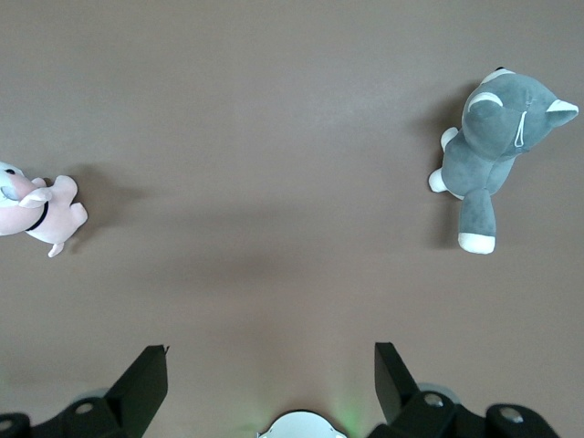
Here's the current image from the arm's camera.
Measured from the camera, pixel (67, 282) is 70 cm away.
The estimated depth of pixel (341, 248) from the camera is 66 cm.
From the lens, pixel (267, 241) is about 66 cm away.
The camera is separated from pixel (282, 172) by 64 cm.
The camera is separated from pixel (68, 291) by 70 cm.
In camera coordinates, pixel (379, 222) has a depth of 65 cm.
